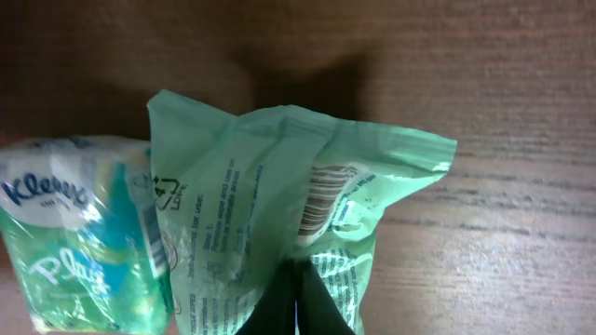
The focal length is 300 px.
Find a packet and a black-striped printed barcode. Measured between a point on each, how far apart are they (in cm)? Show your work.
Packet: at (280, 178), depth ~ 8.0 cm
Black-striped printed barcode: at (330, 177), depth ~ 8.0 cm
Gap across the image ~ 1.3 cm
Depth gap = 8.0 - 8.0 = 0.0 cm
Distance = sqrt(gap across the image**2 + depth gap**2) = sqrt(1.3**2 + 0.0**2) = 1.3 cm
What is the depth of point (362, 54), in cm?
9.6
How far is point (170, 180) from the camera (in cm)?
8.6
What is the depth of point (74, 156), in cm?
9.7
